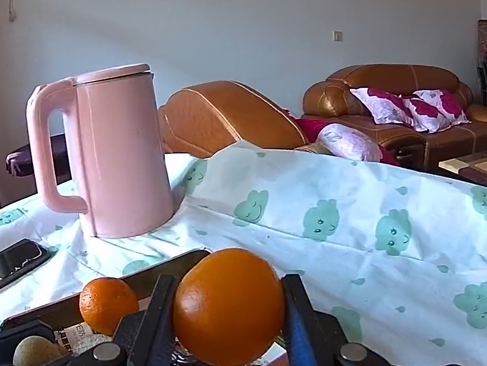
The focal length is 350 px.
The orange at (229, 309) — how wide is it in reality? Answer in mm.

36

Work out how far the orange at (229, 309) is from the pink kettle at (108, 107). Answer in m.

0.356

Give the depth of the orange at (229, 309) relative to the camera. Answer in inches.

3.8

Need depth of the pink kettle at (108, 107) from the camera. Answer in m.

0.395

